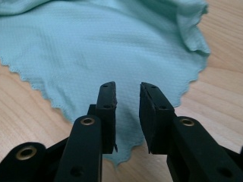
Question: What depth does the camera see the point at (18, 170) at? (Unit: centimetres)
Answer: About 5.0 centimetres.

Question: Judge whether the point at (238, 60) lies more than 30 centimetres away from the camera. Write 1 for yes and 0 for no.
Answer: 0

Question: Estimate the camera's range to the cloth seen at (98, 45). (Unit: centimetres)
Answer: The cloth seen at (98, 45) sits about 15.0 centimetres away.

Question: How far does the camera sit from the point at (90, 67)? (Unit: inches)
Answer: I'd say 5.5 inches.

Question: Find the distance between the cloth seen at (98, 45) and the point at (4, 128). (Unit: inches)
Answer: That's roughly 3.9 inches.

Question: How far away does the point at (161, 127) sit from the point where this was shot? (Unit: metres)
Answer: Its depth is about 0.073 metres.

